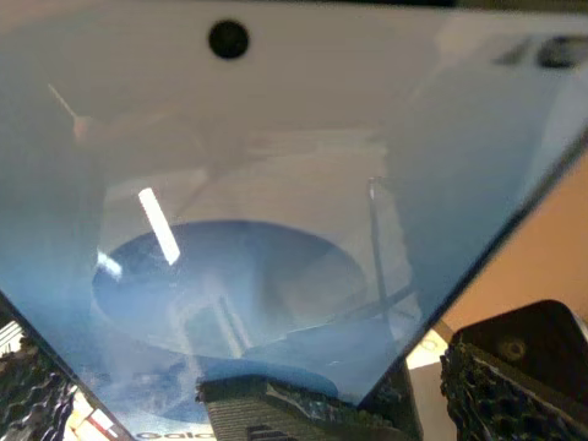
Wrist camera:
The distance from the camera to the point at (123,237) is 62 mm.
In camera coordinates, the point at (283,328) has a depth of 81 mm.
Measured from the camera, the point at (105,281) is 69 mm away.
